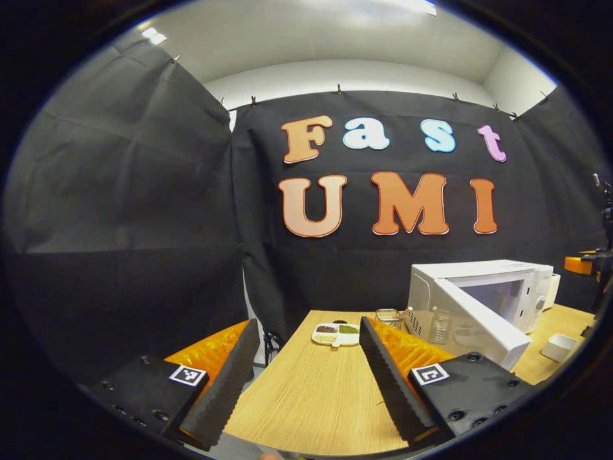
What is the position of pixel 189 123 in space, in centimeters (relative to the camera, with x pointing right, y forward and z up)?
(-53.7, 72.3, 55.8)

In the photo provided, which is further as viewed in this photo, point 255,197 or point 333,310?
point 255,197

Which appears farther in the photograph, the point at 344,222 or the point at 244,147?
the point at 244,147

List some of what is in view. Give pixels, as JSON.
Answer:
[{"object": "microwave", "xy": [487, 295]}, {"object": "small white dish", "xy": [559, 347]}, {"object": "small glass cup", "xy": [389, 316]}, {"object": "table", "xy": [313, 398]}]

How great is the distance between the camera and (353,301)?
2.919ft

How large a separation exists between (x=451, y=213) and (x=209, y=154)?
119.4 centimetres

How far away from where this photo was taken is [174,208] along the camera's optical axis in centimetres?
63.5

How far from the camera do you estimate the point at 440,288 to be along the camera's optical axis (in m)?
0.34

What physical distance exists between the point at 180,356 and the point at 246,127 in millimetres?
1326

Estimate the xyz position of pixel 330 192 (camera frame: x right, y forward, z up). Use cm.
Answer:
(11.0, 92.2, 19.4)

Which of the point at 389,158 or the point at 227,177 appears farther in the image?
the point at 227,177

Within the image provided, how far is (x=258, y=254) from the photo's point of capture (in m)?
1.04

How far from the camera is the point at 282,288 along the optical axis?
105.7 centimetres

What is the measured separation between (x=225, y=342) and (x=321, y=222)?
84.6 cm

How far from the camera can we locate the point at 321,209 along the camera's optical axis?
3.064 feet

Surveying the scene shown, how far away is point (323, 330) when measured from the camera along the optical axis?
60.1 centimetres

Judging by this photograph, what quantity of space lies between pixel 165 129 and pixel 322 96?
2.947ft

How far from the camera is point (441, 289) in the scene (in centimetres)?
33.7
